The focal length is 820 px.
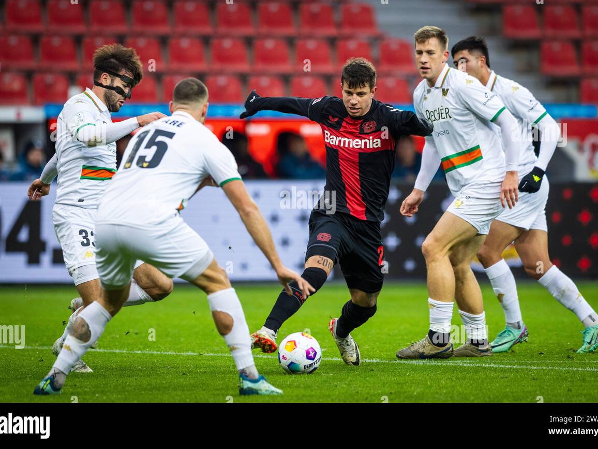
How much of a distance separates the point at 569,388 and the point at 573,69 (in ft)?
50.2

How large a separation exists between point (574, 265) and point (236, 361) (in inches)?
379

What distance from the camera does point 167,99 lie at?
16.9m

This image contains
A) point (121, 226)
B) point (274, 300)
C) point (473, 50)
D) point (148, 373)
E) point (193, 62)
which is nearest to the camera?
point (121, 226)

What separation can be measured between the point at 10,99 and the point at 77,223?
11.7 metres

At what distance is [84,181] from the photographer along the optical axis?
244 inches

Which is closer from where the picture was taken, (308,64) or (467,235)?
(467,235)

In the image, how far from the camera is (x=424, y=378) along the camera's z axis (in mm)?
5503

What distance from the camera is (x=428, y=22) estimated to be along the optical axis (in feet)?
65.9

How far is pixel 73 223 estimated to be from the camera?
6042mm

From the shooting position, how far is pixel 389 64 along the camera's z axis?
1870 cm

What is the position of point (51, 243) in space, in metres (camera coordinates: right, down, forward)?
(-3.70, 0.29, 12.26)

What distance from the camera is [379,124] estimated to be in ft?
20.1

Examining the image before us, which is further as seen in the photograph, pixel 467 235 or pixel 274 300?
pixel 274 300

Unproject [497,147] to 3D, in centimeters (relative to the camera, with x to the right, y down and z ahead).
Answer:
(159, -62, 651)

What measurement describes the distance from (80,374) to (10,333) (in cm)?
284

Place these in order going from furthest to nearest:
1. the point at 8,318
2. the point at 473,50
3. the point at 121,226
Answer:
the point at 8,318 → the point at 473,50 → the point at 121,226

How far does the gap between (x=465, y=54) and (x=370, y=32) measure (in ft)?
41.8

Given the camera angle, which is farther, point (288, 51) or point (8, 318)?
point (288, 51)

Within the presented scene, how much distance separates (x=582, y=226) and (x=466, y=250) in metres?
7.27

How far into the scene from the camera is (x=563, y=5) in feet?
66.4

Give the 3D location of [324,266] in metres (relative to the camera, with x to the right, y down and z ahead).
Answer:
(0.18, 0.30, 5.75)

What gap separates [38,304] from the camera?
11062 millimetres
